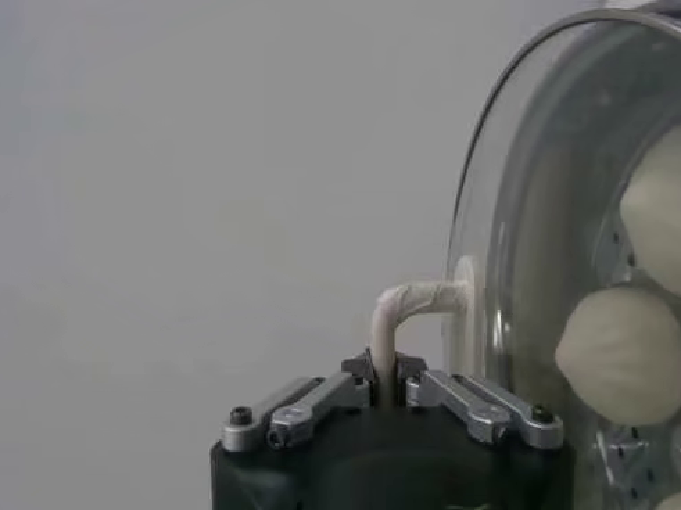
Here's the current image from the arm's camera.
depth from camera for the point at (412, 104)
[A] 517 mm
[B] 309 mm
[A]

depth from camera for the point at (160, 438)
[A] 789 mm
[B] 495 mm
[B]

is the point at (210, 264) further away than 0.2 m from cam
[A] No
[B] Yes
[B]

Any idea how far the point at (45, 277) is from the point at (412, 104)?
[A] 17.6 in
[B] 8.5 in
[A]

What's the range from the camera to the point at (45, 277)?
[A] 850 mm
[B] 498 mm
[B]

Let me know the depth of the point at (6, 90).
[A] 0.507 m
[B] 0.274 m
[A]

